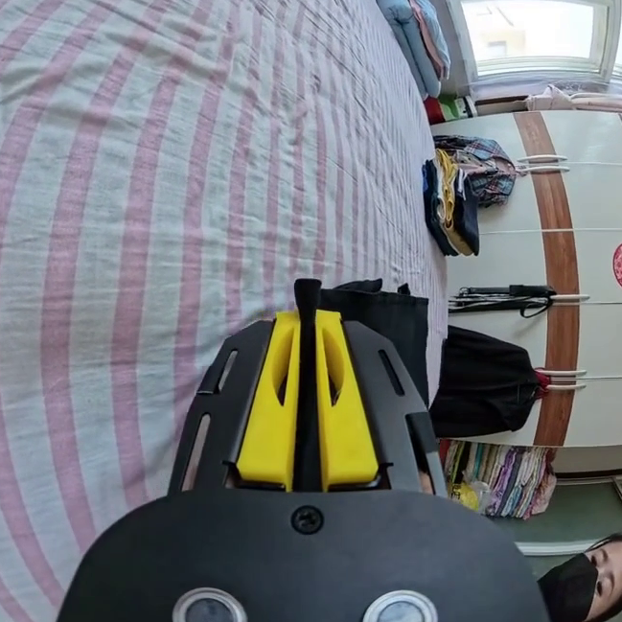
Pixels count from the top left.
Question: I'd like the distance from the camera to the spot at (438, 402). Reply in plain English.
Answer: I'd estimate 2.24 m.

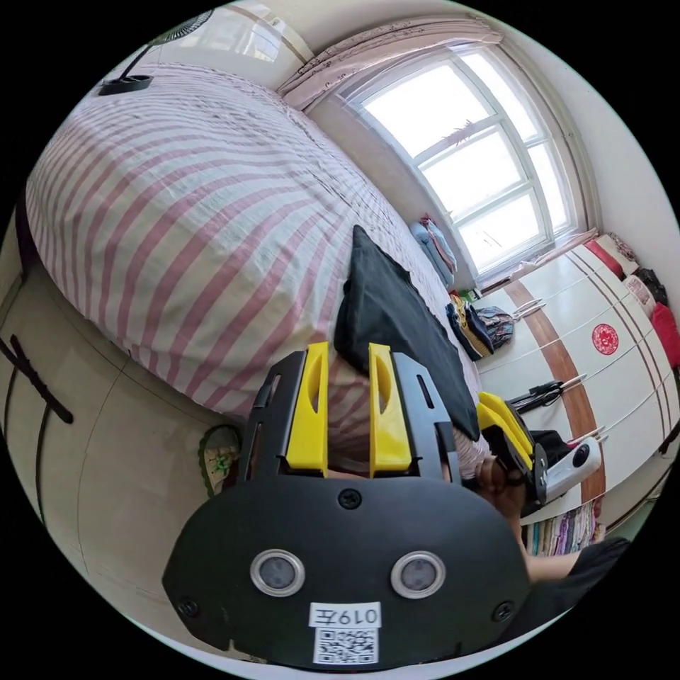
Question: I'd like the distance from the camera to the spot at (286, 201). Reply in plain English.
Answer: I'd estimate 0.36 m.

